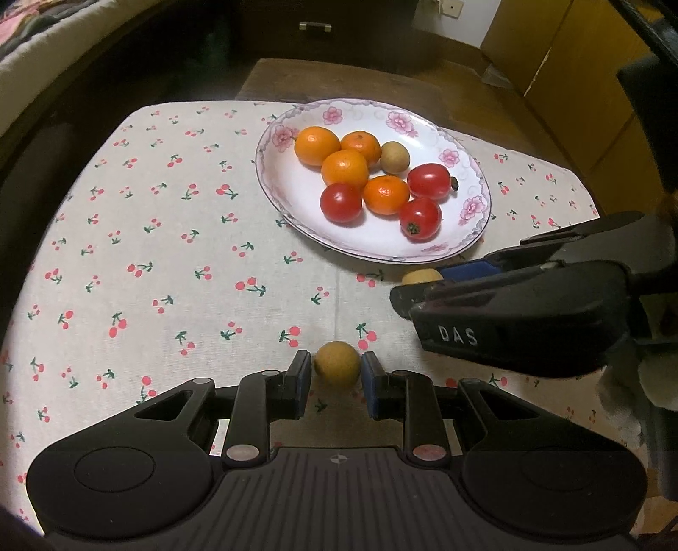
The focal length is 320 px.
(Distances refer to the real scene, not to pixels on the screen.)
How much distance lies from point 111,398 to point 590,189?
1.005m

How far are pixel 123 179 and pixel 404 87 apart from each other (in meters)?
0.376

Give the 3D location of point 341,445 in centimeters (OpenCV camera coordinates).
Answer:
(0.2, 9.0, 16.4)

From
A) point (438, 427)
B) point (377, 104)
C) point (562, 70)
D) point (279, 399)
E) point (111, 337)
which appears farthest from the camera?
point (562, 70)

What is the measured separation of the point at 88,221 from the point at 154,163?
7.9cm

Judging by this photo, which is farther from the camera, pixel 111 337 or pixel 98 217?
pixel 98 217

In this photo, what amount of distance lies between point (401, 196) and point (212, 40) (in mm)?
811

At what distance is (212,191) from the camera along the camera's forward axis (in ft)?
0.753

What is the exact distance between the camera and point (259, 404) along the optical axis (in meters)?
0.084

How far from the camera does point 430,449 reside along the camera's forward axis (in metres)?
0.062

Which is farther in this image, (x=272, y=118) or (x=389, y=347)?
(x=272, y=118)

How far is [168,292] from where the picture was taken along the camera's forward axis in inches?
7.30

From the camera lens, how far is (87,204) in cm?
20.2

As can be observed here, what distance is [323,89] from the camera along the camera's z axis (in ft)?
1.129

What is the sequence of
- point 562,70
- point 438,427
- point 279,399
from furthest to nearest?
point 562,70 > point 279,399 > point 438,427

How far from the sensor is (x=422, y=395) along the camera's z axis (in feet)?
0.292

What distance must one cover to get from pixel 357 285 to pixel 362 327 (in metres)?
0.030

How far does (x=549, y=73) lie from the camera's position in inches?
26.37

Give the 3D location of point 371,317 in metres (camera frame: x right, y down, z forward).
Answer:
(0.022, 0.020, 0.203)

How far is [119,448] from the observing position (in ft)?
0.171

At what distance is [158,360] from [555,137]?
108.4 centimetres

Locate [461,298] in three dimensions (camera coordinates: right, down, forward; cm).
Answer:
(4.8, 0.5, 11.8)
